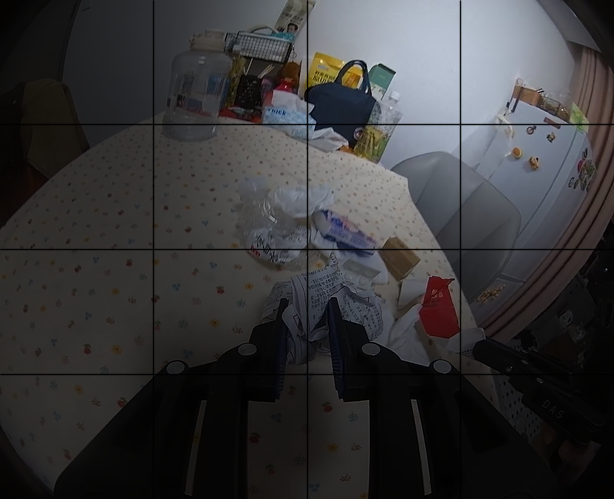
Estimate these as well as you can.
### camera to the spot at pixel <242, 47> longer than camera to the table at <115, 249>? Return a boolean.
True

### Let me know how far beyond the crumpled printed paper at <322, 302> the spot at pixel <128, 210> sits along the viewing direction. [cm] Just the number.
9.3

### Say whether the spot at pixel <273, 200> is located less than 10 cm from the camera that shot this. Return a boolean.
False

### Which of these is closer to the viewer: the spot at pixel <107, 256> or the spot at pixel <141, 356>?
spot at pixel <141, 356>

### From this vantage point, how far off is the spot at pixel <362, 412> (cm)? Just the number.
14.1

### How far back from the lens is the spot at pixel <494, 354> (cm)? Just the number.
12.4

